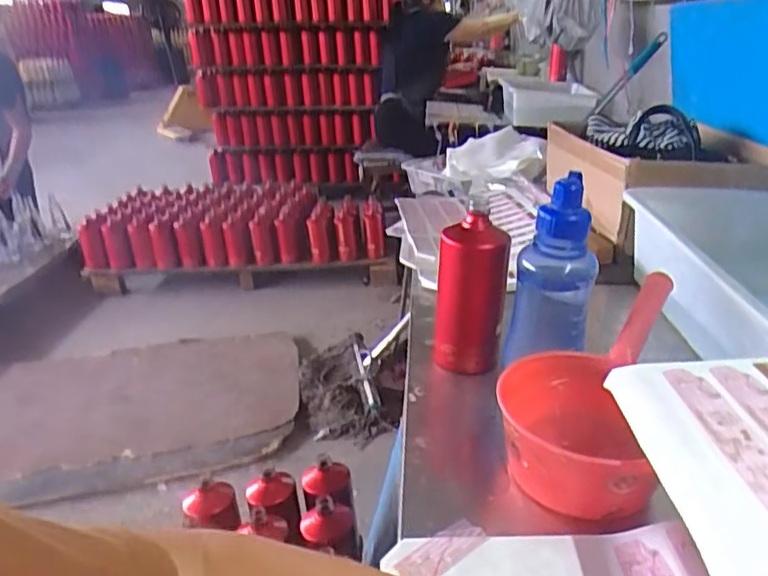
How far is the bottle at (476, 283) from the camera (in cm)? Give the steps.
Edges: (480, 194), (463, 374)
Physical size ≈ 20.3 cm
Size in the image = √((480 - 463)² + (374 - 194)²) = 181 px
Focal length ≈ 620 px
Depth = focal length · physical size / size in the image = 620 · 20.3 / 181 = 69.5 cm
